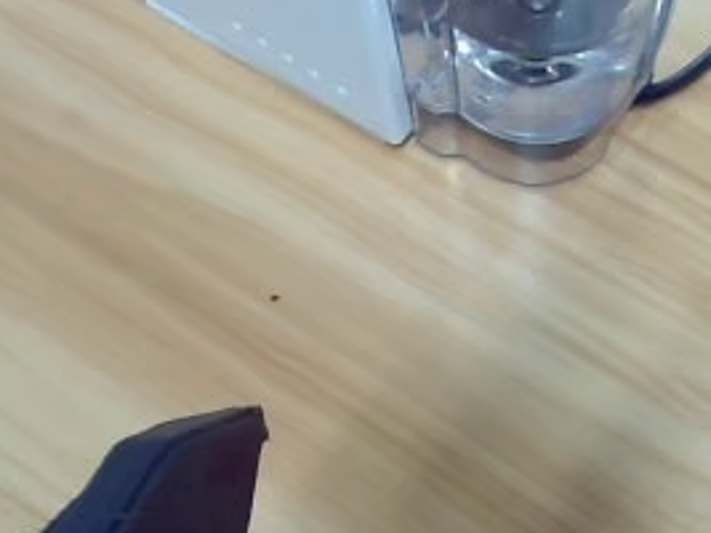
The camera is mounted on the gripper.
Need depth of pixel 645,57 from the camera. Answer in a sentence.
Looking through the camera, pixel 645,57 is about 28.5 centimeters away.

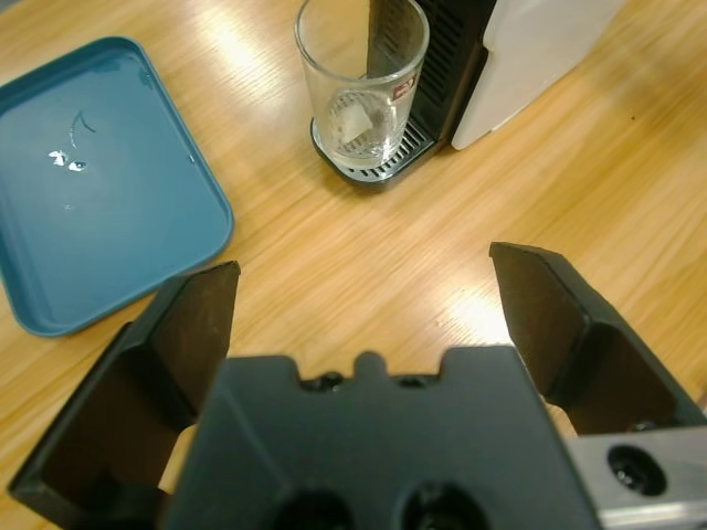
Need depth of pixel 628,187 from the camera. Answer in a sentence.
Looking through the camera, pixel 628,187 is about 28.5 centimeters away.

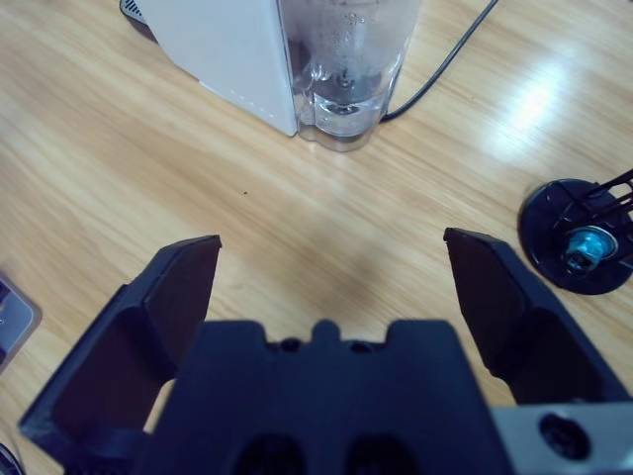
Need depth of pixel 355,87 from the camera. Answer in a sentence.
Looking through the camera, pixel 355,87 is about 22.0 centimeters away.

